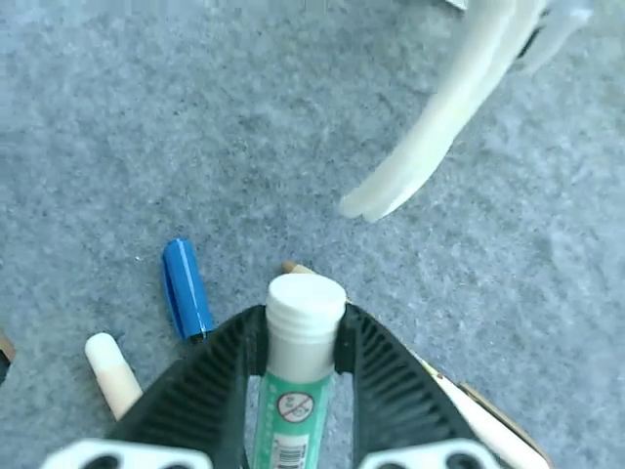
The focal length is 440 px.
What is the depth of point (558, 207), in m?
0.20
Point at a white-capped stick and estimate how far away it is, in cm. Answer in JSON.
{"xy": [305, 294], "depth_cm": 11.6}
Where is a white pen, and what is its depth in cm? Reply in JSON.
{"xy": [110, 371], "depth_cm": 16.7}
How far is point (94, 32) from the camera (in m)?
0.21
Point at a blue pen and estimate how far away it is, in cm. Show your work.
Location: (187, 287)
Edge pixels: (171, 240), (196, 335)
Size in pixels = sqrt((196 - 171)**2 + (335 - 240)**2) = 98 px
Physical size ~ 4.0 cm
Depth = focal length * physical size / size in pixels = 440 * 4.0 / 98 = 18.0 cm
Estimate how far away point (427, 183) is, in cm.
20.1
